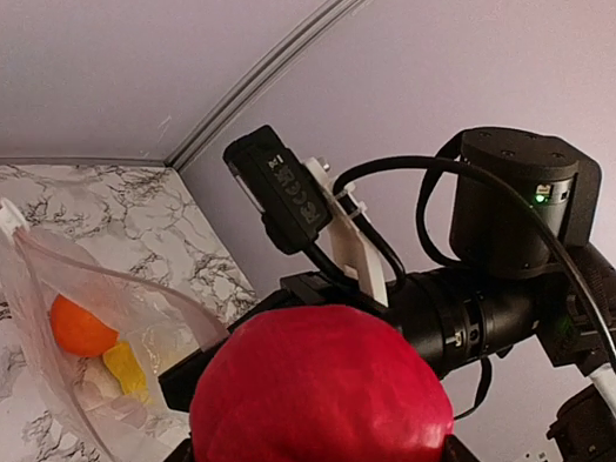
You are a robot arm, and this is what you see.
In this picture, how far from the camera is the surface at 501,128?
184 millimetres.
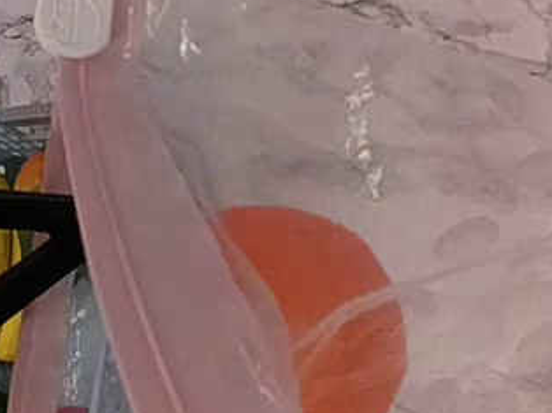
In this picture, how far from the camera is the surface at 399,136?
381 millimetres.
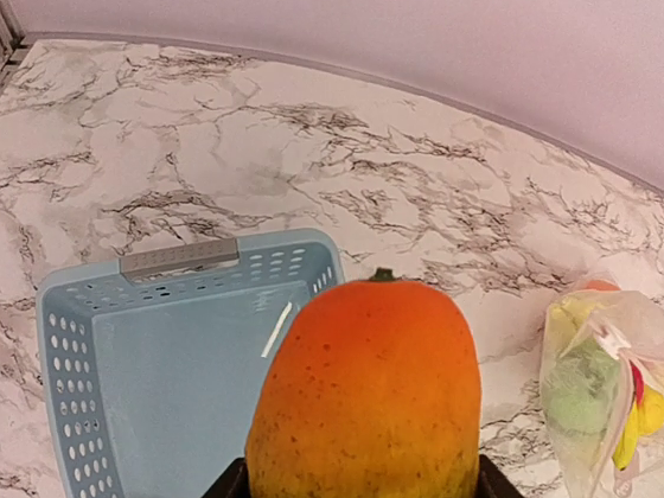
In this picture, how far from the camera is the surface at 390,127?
417 millimetres.
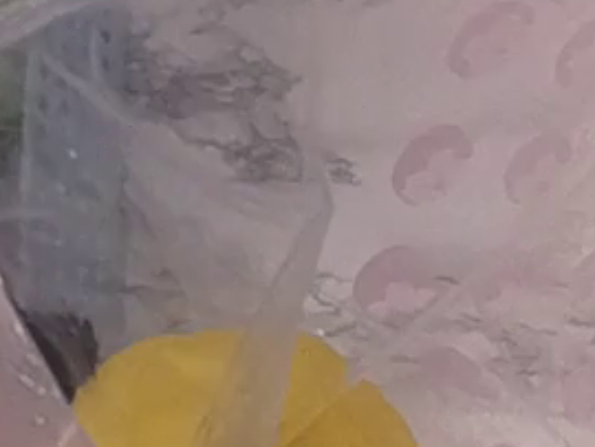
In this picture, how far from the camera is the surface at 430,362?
318 millimetres.
